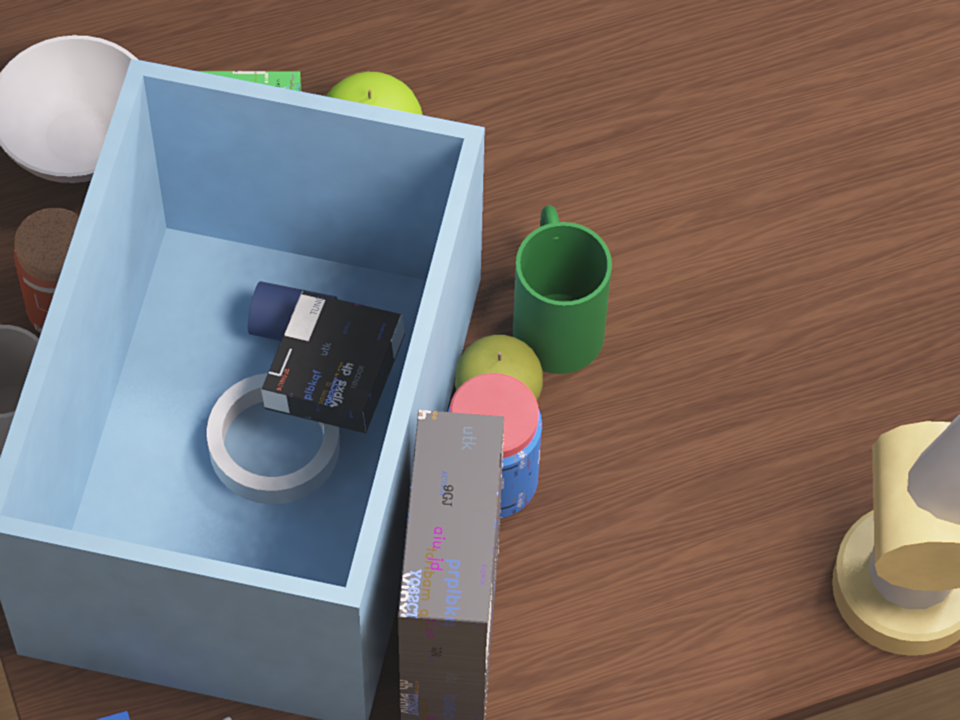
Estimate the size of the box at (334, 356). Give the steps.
Actual span ≈ 9.5 cm
Opposite edges: (310, 419), (355, 304)
Apparent span = √((355 − 310)² + (419 − 304)²) = 123 px
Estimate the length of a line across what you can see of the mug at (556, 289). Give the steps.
Actual span ≈ 6.9 cm
Opposite edges: (515, 285), (608, 295)
Apparent span = √((608 − 515)² + (295 − 285)²) = 94 px
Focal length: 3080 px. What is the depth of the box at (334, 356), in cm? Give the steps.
Depth = focal length × actual span ÷ apparent span = 3080 × 9.5 ÷ 123 = 237.9 cm
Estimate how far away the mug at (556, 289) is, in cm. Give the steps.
Depth = focal length × actual span ÷ apparent span = 3080 × 6.9 ÷ 94 = 226.1 cm
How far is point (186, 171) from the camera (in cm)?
231.6
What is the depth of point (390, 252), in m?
2.356
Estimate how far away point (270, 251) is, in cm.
239.2
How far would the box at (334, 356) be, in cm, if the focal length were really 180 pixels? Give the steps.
Depth = focal length × actual span ÷ apparent span = 180 × 9.5 ÷ 123 = 13.9 cm
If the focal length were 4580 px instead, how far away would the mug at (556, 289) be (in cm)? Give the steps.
Depth = focal length × actual span ÷ apparent span = 4580 × 6.9 ÷ 94 = 336.2 cm
